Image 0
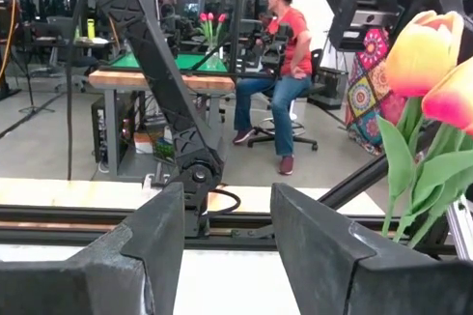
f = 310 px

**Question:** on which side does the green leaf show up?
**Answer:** right

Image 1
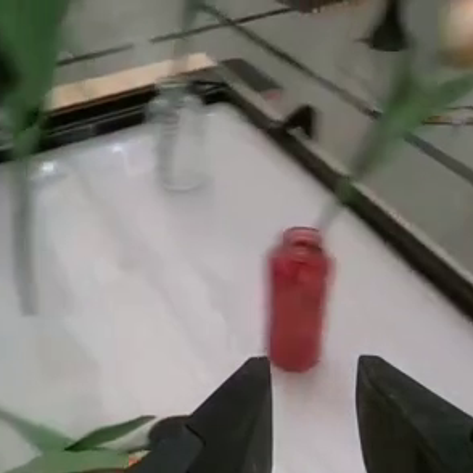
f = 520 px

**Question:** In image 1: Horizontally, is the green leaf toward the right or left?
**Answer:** left

